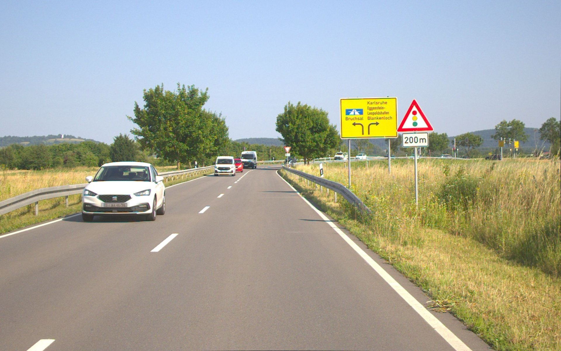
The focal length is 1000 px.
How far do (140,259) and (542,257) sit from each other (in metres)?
6.04

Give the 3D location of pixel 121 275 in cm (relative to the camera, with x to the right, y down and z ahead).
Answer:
(-206, 134, 1311)

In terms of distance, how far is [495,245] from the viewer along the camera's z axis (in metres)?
17.7

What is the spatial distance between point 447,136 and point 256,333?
14.4 meters

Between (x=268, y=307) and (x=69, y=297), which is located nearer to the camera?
(x=268, y=307)

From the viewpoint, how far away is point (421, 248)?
1651cm

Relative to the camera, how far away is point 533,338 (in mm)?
8326

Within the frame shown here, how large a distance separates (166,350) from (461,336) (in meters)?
2.59

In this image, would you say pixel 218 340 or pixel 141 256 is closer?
pixel 218 340

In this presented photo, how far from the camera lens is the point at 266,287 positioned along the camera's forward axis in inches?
470

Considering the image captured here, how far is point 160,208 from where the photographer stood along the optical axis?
25.2 metres

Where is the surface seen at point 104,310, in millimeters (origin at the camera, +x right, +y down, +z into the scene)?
(-1777, 1398, 10193)

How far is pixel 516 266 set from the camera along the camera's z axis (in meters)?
14.8

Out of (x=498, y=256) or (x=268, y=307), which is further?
(x=498, y=256)

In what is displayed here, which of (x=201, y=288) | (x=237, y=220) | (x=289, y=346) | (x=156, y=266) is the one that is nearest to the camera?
(x=289, y=346)

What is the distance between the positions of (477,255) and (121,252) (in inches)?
227

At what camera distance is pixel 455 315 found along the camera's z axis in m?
9.80

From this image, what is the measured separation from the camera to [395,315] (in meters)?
9.90

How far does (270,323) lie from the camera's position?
9.38 meters

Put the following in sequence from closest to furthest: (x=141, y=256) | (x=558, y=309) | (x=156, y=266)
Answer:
(x=558, y=309) → (x=156, y=266) → (x=141, y=256)

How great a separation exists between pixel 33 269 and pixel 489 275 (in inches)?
243

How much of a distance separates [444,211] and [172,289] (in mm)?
14449

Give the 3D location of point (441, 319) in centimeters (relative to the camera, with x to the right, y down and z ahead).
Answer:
(157, 141, 965)
